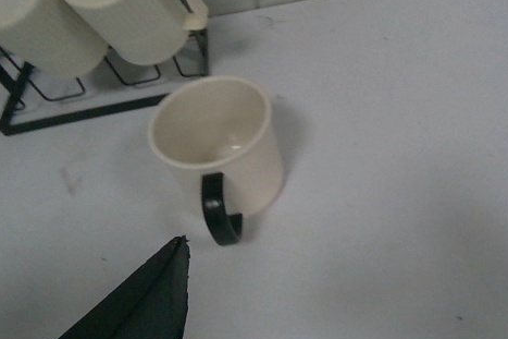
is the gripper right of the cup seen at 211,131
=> yes
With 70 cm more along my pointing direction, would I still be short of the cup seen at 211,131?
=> no
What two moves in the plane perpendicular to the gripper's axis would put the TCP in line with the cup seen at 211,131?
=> 10.2 cm left / 12.1 cm down
